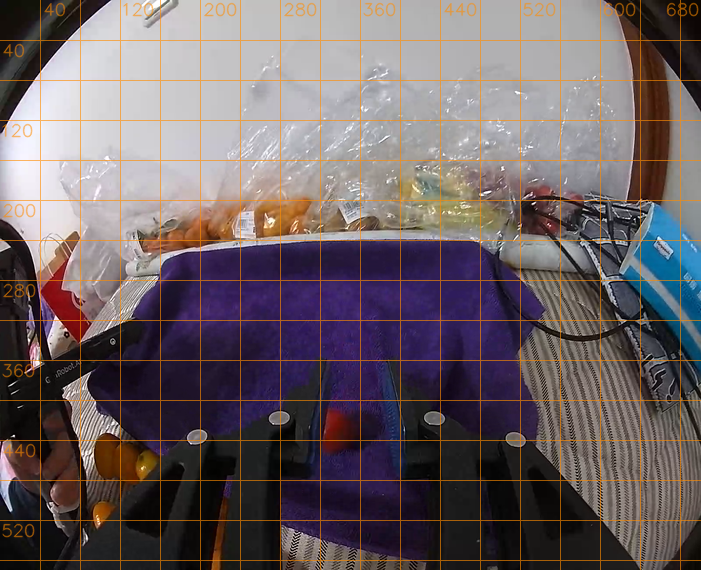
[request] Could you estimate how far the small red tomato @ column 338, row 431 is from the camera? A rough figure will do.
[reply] 13 centimeters.
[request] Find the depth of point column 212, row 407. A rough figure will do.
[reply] 17 centimeters.
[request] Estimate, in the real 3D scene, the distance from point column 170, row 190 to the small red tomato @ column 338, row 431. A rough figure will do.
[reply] 44 centimeters.
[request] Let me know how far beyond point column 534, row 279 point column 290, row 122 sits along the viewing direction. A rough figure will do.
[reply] 7 centimeters.
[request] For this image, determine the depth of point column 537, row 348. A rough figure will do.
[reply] 16 centimeters.
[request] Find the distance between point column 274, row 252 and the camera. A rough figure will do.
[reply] 25 centimeters.
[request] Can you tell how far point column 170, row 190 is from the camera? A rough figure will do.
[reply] 34 centimeters.
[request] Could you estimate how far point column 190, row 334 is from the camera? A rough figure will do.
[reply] 23 centimeters.
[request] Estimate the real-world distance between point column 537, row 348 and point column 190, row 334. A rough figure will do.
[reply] 30 centimeters.
